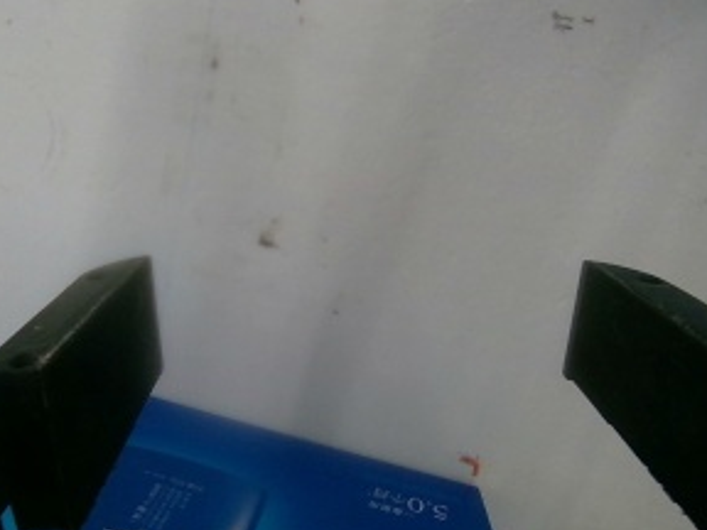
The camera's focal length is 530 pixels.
Find the depth of the sheet at (342, 160). Answer in cm. Leave out the unit.
=> 22.0
For this image, determine the depth of the spot at pixel (457, 371). Answer in cm. Leave out the unit.
=> 23.4
Could you estimate how far the spot at pixel (138, 484) is from the camera? Answer in cm. Leave out the unit.
=> 17.9
At what distance from the camera does the spot at pixel (182, 133) appear? Answer in cm. Leave out the unit.
=> 21.9
Report the depth value at the spot at pixel (381, 62). Answer in cm. Leave out the unit.
=> 21.3
In this picture, how far from the camera is the spot at pixel (457, 204)? Answer in cm. Leave out the unit.
=> 22.2
Checking: how far is the sheet at (342, 160) from the spot at pixel (457, 371)? Answer in cm. Leave out the unit.
=> 10.3
